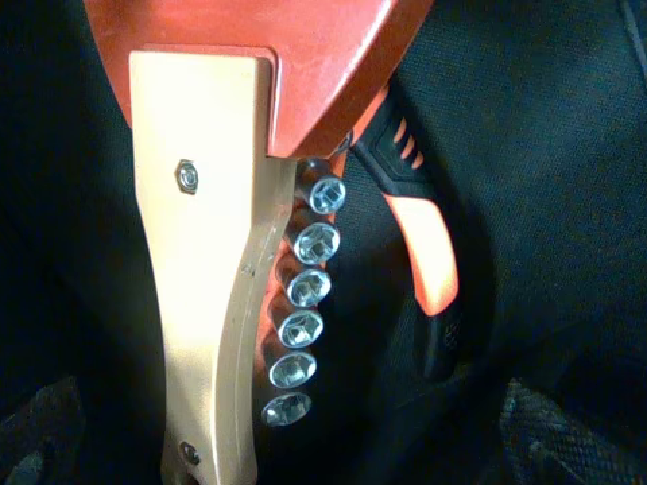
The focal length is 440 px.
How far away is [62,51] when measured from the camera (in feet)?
0.365

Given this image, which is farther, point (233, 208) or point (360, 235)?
point (360, 235)

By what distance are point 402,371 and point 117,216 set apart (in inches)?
4.18

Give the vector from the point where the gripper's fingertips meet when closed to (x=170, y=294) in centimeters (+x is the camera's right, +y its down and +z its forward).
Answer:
(-2.7, -2.3, 0.2)

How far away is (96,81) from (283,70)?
7.1cm

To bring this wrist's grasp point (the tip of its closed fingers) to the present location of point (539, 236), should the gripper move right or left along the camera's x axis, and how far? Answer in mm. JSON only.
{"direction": "right", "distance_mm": 75}

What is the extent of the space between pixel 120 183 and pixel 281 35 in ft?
0.250

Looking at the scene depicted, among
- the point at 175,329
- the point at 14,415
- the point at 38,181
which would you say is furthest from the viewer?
the point at 38,181

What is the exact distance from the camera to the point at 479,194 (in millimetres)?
137

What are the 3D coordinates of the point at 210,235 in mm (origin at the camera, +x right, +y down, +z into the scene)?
(-23, -2, 86)

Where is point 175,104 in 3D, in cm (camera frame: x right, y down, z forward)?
(-2.8, -2.7, 8.2)

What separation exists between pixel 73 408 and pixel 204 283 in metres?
0.038

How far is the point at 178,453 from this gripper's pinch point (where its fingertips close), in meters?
0.041

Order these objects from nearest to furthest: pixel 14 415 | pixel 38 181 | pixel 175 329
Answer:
1. pixel 14 415
2. pixel 175 329
3. pixel 38 181

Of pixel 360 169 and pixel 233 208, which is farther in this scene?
pixel 360 169

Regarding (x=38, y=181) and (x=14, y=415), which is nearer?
(x=14, y=415)

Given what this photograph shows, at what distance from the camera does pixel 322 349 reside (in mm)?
146

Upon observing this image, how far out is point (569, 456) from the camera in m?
0.076

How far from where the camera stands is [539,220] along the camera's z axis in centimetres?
14.1

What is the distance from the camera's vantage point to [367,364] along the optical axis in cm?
15.1

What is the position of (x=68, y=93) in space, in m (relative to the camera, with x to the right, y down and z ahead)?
(-0.071, -0.041, 0.115)

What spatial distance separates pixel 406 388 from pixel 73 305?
11.3 cm

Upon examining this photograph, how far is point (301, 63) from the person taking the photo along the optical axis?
0.072 m

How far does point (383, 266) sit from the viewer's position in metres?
0.140

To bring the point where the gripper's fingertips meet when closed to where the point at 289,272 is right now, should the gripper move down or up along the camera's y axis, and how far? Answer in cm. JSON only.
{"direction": "up", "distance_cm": 2.8}

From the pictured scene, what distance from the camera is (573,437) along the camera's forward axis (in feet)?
0.245
